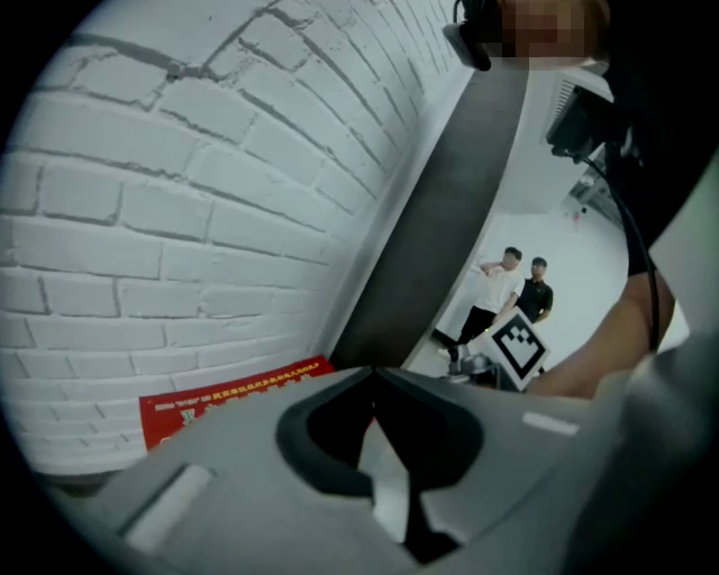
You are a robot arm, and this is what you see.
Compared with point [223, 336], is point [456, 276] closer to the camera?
no
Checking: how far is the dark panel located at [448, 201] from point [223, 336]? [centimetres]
The distance is about 55.9 cm.
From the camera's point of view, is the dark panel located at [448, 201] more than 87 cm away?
no
